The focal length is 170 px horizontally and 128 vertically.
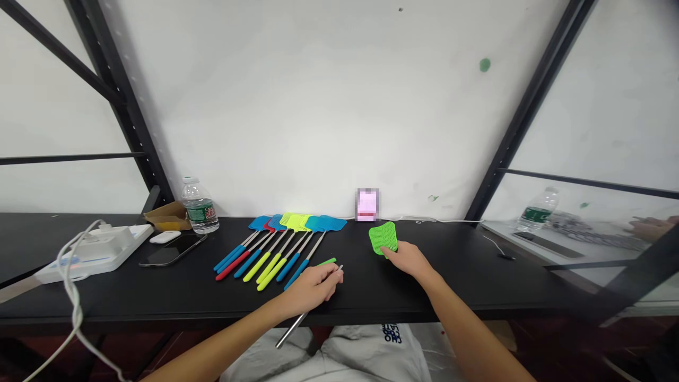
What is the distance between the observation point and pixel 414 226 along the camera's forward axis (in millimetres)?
677

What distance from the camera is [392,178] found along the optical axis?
0.640 metres

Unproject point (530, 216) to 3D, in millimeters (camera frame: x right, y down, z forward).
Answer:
(684, 123, 617)

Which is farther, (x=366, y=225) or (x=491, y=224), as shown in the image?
(x=491, y=224)

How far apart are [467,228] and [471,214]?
0.260ft

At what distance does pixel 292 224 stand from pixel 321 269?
299 millimetres

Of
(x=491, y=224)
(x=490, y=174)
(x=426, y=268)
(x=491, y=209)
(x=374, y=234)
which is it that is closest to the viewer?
(x=426, y=268)

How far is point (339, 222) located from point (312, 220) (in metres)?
0.099

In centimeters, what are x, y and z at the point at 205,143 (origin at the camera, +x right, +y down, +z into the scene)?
(-45.1, -20.8, 55.6)

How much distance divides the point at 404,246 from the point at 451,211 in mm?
425

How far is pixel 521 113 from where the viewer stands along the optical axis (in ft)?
1.664

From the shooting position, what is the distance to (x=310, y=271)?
30.4 cm

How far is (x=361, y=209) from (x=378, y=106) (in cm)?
46.8

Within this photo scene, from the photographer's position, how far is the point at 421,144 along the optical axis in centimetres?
58.6

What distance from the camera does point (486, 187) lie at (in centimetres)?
63.8

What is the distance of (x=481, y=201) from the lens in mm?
663

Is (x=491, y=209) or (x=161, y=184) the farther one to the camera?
(x=491, y=209)

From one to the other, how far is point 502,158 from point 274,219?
846mm

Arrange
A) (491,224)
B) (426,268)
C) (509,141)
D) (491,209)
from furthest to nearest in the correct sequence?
(491,209) > (491,224) > (509,141) > (426,268)

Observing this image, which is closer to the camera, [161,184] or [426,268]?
[426,268]

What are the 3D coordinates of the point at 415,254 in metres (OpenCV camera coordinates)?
(0.161, 0.183, 0.374)

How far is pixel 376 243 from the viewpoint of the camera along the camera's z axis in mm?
463

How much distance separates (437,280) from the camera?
1.032ft
